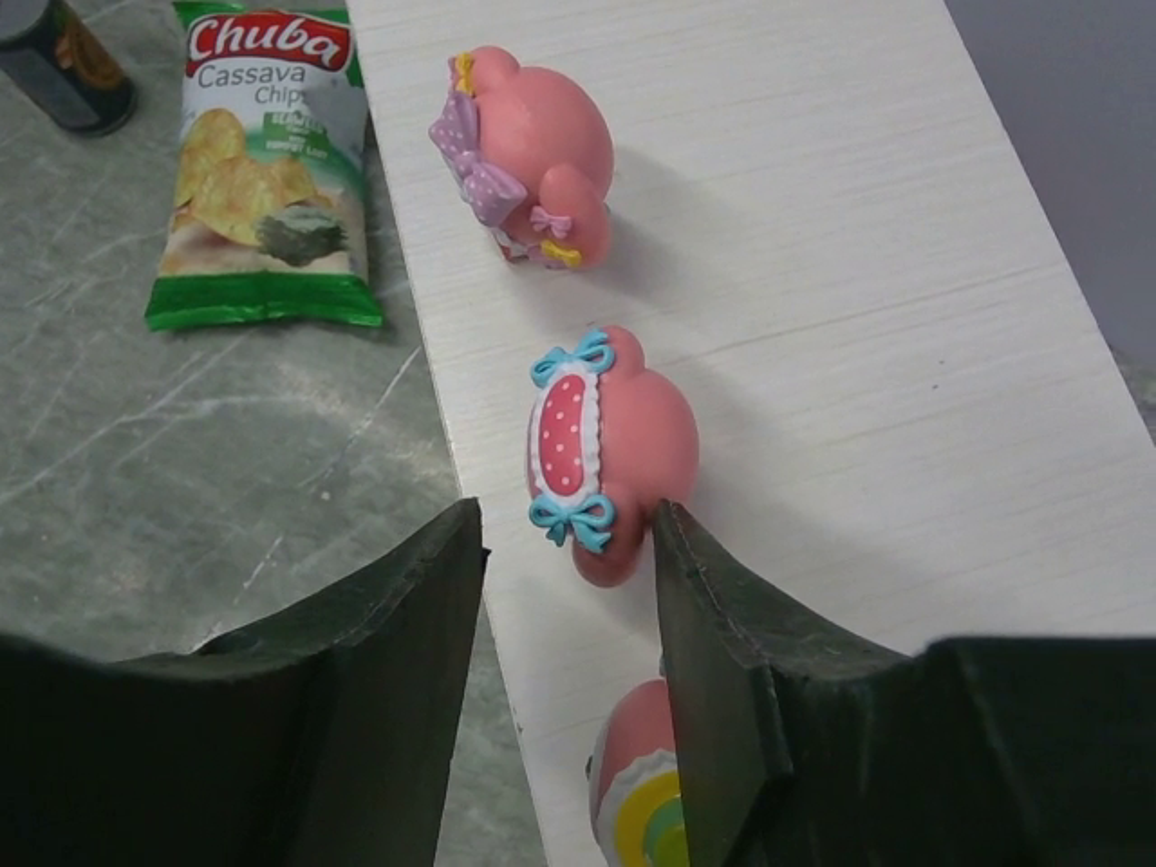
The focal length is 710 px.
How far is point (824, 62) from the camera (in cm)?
23.5
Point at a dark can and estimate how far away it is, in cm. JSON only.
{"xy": [49, 53], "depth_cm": 53.1}
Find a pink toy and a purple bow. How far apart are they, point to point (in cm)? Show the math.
Pink toy: pixel (519, 134), depth ≈ 16.1 cm
Purple bow: pixel (492, 190), depth ≈ 15.9 cm
Difference across the image ≈ 1.5 cm
Depth difference = 16.1 - 15.9 = 0.2 cm
Distance = √(difference across the image² + depth difference²) = √(1.5² + 0.2²) = 1.5 cm
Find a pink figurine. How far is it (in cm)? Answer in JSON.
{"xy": [636, 793], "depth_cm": 12.8}
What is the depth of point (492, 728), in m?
0.503
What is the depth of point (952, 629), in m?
0.191
